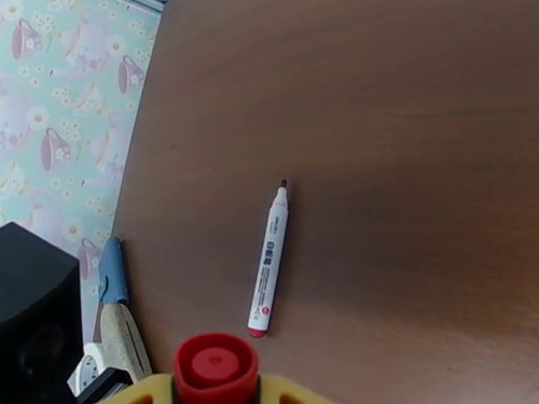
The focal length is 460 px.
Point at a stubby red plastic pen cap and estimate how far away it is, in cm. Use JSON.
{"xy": [216, 366], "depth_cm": 7.7}
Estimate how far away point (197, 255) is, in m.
0.469
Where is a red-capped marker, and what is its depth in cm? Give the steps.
Position in the image: (272, 246)
Edges: (256, 337), (284, 179)
Apparent size = √((284 - 256)² + (337 - 179)²) = 160 px
Real size ≈ 13.3 cm
Depth = focal length × real size / apparent size = 460 × 13.3 / 160 = 38.2 cm
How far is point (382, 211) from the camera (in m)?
0.297
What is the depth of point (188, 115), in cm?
56.7
